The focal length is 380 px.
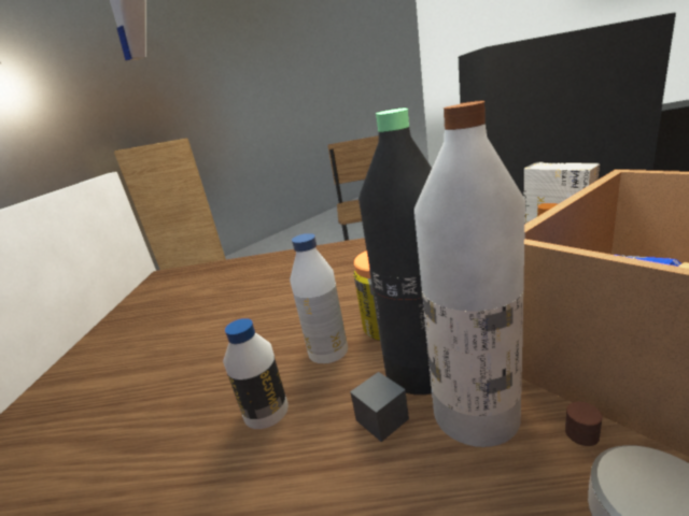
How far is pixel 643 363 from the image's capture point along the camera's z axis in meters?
0.33

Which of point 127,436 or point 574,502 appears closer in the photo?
point 574,502

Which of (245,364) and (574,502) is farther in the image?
(245,364)

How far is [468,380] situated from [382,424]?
105mm

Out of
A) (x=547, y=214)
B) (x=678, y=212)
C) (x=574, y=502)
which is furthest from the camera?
(x=678, y=212)

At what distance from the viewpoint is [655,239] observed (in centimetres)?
53.8

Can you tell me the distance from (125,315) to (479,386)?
0.71 metres

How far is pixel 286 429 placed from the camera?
1.414 feet

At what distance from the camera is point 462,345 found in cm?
32.9

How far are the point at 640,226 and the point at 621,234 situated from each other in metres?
0.03

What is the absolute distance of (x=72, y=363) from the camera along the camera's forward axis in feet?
2.08

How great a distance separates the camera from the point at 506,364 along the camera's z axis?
0.34 m

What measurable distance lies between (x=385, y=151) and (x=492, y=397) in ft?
0.81

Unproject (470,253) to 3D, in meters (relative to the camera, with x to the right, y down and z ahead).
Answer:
(0.097, -0.004, 0.291)

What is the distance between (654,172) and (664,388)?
32.7cm

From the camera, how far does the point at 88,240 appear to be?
772 mm

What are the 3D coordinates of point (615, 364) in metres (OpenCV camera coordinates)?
(0.249, 0.098, 0.350)

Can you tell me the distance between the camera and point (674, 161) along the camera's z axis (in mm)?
1568

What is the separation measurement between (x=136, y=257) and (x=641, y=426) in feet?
3.20

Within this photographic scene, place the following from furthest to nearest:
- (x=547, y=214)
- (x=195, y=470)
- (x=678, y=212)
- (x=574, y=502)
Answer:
(x=678, y=212) → (x=547, y=214) → (x=195, y=470) → (x=574, y=502)

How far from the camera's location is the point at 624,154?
56.84 inches

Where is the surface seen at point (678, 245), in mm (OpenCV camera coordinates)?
(455, -17, 519)

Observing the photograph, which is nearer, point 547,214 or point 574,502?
point 574,502
